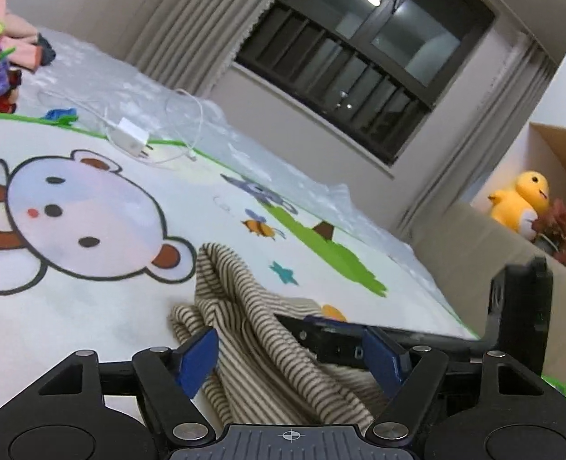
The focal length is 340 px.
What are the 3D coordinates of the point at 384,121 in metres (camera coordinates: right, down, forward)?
(0.685, -0.752, 2.175)

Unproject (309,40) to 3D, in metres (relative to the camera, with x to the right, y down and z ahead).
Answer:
(0.169, -1.264, 2.005)

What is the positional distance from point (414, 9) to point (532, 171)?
139.9 centimetres

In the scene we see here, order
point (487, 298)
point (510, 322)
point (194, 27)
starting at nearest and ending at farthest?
point (510, 322) → point (487, 298) → point (194, 27)

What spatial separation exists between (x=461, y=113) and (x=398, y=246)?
1.389 meters

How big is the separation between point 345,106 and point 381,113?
255mm

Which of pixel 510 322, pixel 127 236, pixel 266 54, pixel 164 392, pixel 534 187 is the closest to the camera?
pixel 164 392

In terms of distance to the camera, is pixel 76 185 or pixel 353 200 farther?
pixel 353 200

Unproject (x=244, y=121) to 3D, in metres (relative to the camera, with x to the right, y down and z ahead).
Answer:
(-0.244, -0.688, 2.074)

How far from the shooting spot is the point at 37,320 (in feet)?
0.493

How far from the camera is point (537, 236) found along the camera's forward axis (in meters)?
1.005

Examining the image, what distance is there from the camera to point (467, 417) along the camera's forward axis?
56 millimetres

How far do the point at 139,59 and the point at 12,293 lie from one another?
2.131 metres

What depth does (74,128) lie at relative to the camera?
370 mm

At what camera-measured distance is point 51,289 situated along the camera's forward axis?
0.575 feet

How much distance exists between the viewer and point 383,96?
2123 mm

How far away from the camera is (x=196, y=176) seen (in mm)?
522

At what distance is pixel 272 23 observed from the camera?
1.981 metres

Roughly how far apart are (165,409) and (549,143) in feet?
5.811

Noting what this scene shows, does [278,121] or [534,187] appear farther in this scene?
[278,121]

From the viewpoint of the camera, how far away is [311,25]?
1.967 meters

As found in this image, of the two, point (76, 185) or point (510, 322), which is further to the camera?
point (76, 185)

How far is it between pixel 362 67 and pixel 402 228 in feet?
3.648
